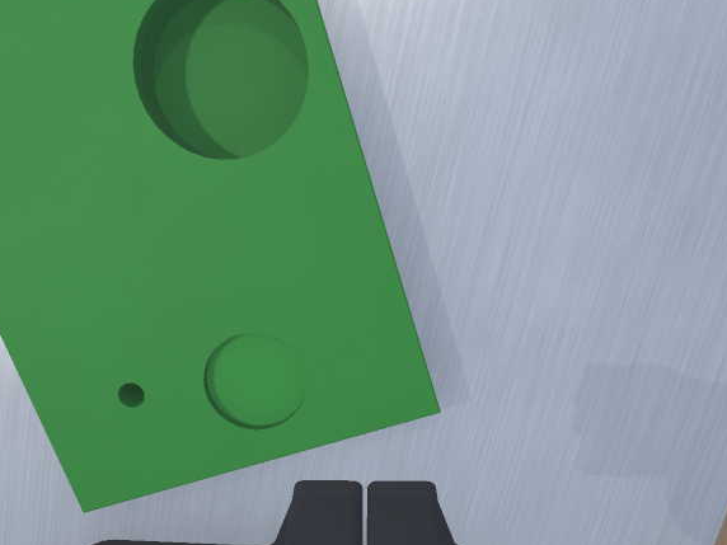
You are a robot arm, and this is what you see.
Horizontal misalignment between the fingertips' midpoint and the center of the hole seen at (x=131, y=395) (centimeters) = 7.2
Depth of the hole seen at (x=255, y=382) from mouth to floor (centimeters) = 0.3
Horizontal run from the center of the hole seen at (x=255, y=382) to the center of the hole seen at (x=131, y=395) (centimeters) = 3.8
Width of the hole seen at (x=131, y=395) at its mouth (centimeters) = 0.8
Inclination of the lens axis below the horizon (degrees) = 80
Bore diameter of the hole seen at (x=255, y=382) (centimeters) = 3.1
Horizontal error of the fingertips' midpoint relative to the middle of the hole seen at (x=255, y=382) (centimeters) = 3.5
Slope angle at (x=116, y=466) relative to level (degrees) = 0
